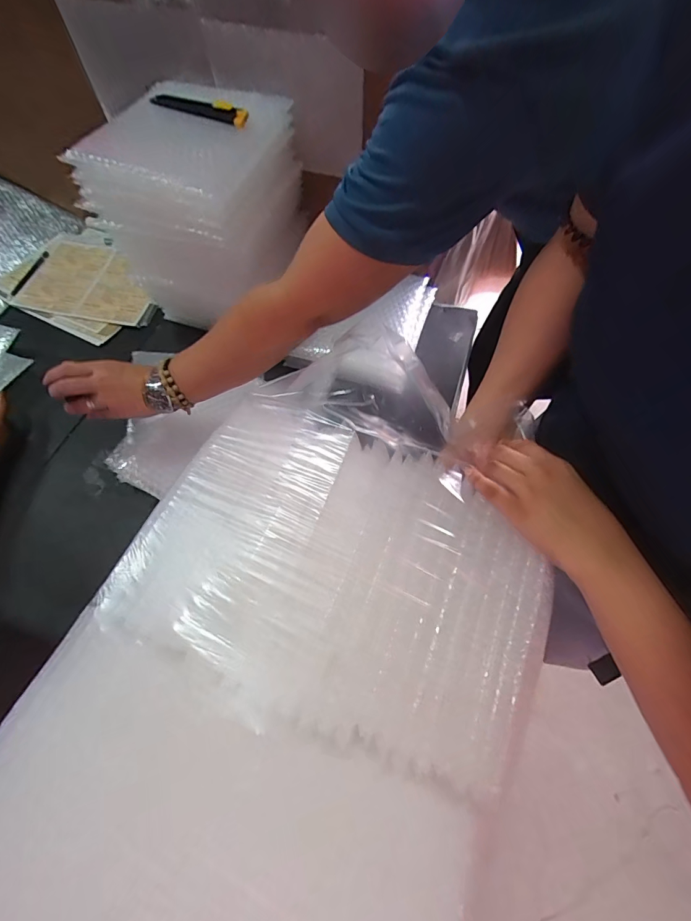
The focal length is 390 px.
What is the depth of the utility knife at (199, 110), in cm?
57.5
